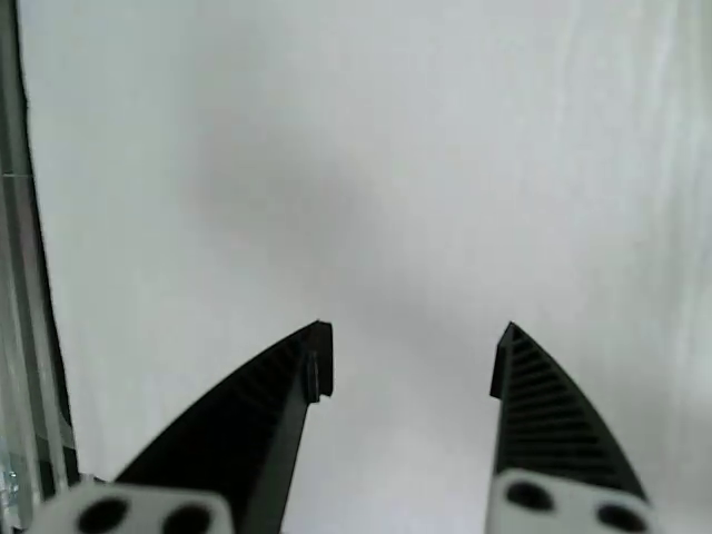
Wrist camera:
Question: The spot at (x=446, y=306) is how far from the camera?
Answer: 23.6cm

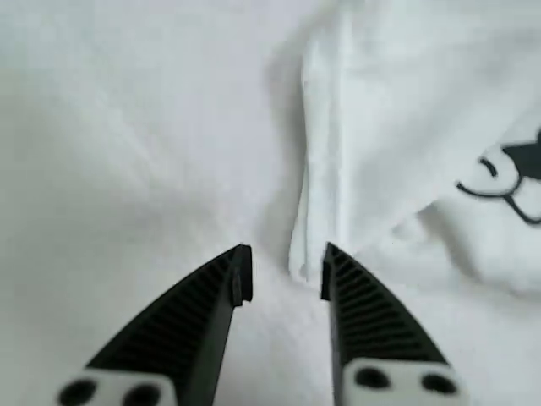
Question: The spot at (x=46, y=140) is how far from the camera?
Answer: 18.8cm

